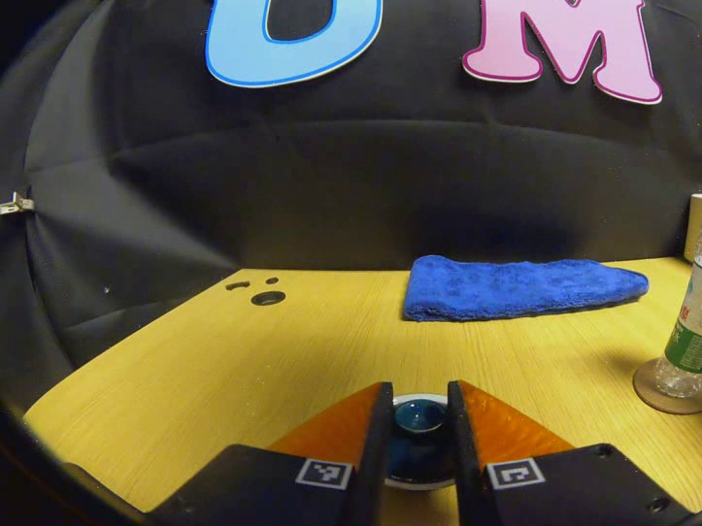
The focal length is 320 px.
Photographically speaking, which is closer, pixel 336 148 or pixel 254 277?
pixel 336 148

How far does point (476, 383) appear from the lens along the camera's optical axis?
0.807 feet

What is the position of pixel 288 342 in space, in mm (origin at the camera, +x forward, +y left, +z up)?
(367, 78, -108)

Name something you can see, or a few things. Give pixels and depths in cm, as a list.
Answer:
- dark blue teacup lid [419,419]: 12.0 cm

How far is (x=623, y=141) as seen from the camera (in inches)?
12.32

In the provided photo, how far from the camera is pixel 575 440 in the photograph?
0.476 ft

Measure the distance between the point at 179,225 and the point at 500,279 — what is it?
61.3cm

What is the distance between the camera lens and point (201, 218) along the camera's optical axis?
56.5 centimetres

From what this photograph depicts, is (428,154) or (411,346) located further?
(428,154)

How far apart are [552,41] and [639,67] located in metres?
0.17

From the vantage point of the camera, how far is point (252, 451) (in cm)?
7.9

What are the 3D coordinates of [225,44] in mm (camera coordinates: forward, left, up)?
(348, 227, 374)

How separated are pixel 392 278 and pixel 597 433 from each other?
1.447ft

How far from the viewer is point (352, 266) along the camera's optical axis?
580 mm

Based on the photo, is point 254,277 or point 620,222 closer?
point 620,222

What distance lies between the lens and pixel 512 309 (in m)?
0.36

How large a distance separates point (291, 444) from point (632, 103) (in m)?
0.59

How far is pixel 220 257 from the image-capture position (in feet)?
2.10
